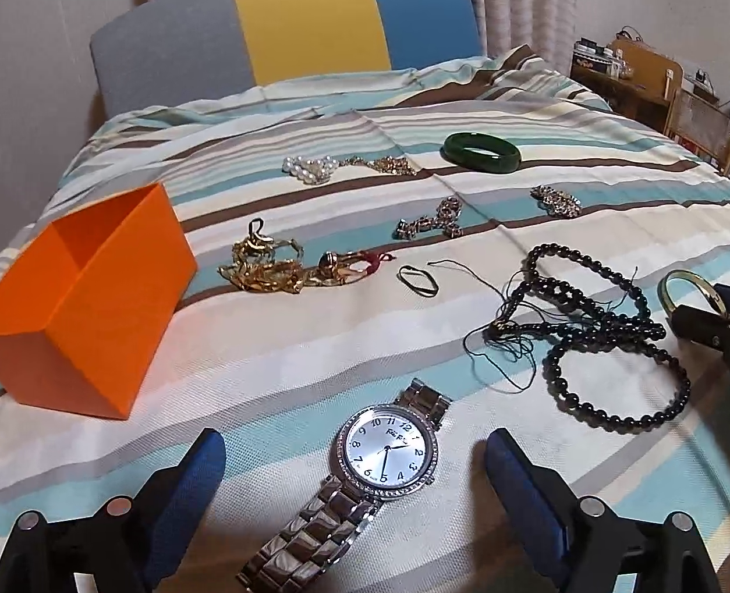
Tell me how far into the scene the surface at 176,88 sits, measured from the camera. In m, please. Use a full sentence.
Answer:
The camera depth at the surface at 176,88 is 0.68 meters.
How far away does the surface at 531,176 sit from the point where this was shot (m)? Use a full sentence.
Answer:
Along the camera's viewing axis, the surface at 531,176 is 0.28 meters out.
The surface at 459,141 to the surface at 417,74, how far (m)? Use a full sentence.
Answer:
Measured point to point, the surface at 459,141 and the surface at 417,74 are 0.76 meters apart.
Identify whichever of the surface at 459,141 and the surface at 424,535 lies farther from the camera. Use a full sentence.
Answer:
Of the surface at 459,141 and the surface at 424,535, the more remote from the camera is the surface at 459,141.
